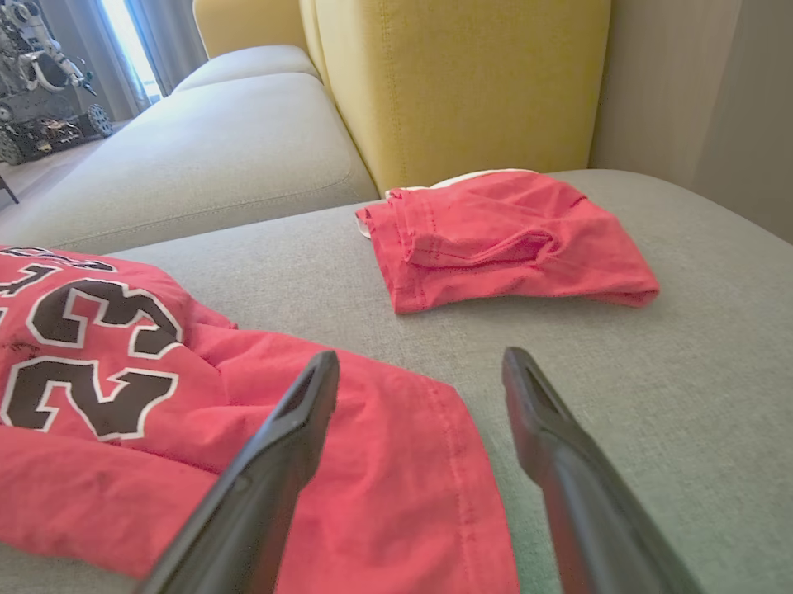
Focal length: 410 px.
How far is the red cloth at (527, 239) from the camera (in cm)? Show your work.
Real size ~ 16.0 cm
Opposite edges: (373, 244), (628, 236)
Size in pixels = sqrt((628 - 373)**2 + (244 - 236)**2) = 255 px
Depth = focal length * real size / size in pixels = 410 * 16.0 / 255 = 25.7 cm
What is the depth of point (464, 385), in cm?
20.9
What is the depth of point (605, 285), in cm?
22.8
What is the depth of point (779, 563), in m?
0.145
